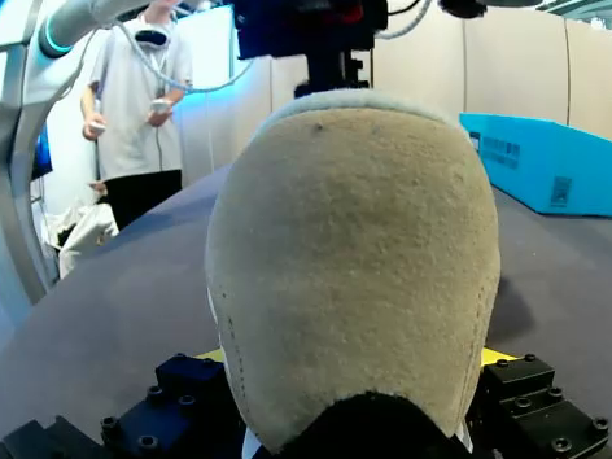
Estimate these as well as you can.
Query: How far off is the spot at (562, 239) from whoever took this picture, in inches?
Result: Approximately 8.6 in
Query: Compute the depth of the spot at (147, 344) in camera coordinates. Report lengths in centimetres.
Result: Approximately 15.1 cm
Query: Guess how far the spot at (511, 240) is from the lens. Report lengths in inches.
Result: Approximately 9.1 in
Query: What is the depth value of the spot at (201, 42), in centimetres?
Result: Approximately 153.3 cm
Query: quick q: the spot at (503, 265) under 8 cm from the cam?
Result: No
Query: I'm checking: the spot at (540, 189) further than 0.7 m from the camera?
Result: No
